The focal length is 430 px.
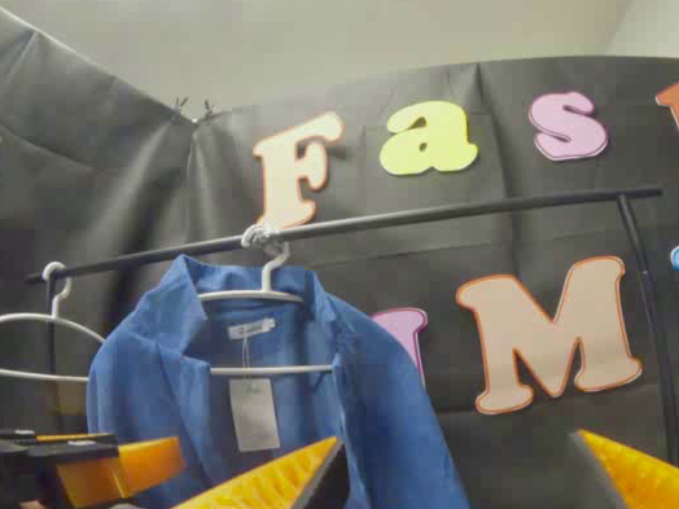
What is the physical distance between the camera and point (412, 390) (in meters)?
0.475

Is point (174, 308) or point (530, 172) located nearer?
point (174, 308)

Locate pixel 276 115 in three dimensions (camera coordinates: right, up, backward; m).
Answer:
(-0.206, 0.459, -1.159)

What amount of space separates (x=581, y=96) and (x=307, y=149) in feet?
2.458

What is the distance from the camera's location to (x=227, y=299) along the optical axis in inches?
18.49

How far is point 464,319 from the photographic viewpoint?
78.0 centimetres

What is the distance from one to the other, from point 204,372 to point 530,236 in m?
0.696

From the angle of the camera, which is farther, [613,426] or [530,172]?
[530,172]

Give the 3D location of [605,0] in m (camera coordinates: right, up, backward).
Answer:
(1.390, 1.755, -1.598)

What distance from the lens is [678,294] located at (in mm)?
642

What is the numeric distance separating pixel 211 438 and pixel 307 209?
696mm

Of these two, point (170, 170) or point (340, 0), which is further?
point (340, 0)

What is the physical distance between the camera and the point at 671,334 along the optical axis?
0.623 meters

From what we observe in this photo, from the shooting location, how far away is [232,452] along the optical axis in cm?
38.6

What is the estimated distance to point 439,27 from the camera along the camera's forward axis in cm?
200.9

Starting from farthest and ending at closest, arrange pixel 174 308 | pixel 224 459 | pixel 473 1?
1. pixel 473 1
2. pixel 174 308
3. pixel 224 459

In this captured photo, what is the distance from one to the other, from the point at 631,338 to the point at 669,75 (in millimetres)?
913

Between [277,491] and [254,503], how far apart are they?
0.011m

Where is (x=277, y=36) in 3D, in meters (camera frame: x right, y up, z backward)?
(-0.422, 1.333, -1.971)

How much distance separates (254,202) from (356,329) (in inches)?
26.03

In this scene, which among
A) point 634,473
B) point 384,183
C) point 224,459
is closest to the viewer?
point 634,473

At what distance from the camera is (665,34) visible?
1.260m

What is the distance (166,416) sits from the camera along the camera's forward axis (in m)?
0.367
